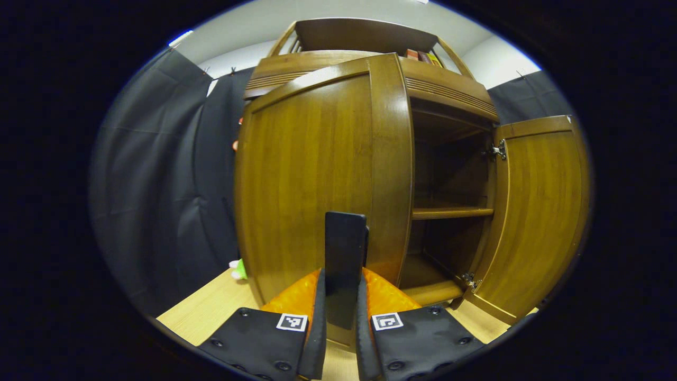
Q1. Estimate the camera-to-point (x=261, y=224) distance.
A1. About 23cm.

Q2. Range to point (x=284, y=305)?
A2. Somewhere near 8cm.

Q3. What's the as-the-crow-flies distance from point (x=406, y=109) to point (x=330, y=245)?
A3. Approximately 14cm.

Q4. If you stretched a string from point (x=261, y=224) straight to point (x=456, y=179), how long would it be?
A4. Best guess: 56cm.

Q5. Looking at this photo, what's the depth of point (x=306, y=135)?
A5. Point (x=306, y=135) sits about 19cm away.

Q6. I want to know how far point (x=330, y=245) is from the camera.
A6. Its depth is about 12cm.

